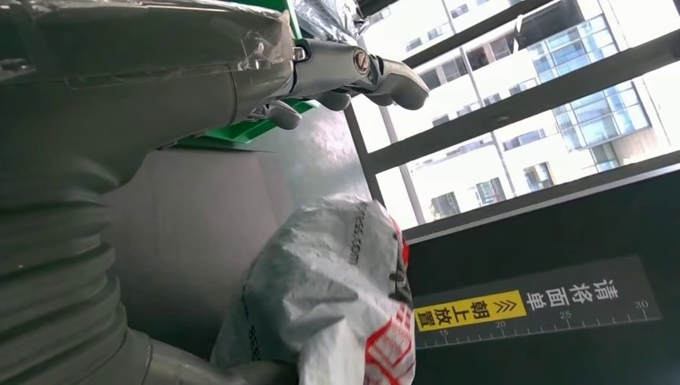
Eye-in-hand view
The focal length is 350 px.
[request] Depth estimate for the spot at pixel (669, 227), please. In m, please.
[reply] 0.239 metres
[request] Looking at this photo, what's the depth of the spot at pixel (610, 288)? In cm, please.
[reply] 25.4 centimetres
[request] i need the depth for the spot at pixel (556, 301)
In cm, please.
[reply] 26.8 centimetres
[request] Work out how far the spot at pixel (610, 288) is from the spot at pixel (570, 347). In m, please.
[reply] 0.055 metres
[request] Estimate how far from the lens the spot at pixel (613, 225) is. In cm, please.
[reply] 25.2 centimetres
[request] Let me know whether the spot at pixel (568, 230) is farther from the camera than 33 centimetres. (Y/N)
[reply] N
